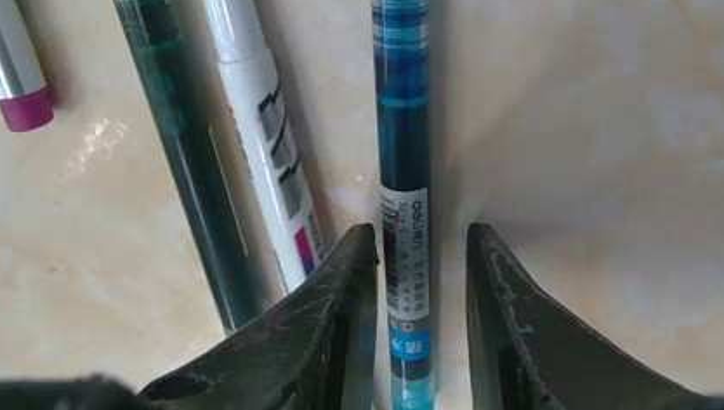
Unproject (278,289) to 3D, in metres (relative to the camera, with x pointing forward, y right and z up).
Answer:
(0.171, -0.018, -0.018)

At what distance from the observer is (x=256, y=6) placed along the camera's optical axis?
13.8cm

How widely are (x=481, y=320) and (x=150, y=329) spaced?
94 millimetres

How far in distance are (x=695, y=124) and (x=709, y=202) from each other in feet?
0.053

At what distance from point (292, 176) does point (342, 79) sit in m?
0.021

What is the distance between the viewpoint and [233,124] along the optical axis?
0.152 meters

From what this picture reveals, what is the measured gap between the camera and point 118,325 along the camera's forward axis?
0.627 ft

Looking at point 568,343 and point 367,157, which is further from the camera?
point 367,157

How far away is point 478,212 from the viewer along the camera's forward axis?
0.486 ft

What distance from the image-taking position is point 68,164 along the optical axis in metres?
0.169

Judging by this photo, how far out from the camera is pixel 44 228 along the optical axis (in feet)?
0.593

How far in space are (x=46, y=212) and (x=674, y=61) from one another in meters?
0.139

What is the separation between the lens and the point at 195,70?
14.8 cm

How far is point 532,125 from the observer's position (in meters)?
0.135

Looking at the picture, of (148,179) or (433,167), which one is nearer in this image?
(433,167)

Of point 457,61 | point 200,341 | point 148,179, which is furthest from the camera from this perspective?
point 200,341

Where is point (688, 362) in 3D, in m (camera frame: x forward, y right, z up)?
(0.153, 0.068, -0.033)

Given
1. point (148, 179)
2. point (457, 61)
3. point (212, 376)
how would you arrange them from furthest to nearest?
1. point (148, 179)
2. point (457, 61)
3. point (212, 376)

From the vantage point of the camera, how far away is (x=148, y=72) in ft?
0.468

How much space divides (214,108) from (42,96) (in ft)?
0.114

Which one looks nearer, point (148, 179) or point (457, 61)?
point (457, 61)

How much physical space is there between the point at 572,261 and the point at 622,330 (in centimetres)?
2.0

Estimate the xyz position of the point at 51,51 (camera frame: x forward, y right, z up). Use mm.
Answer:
(155, -62, 31)
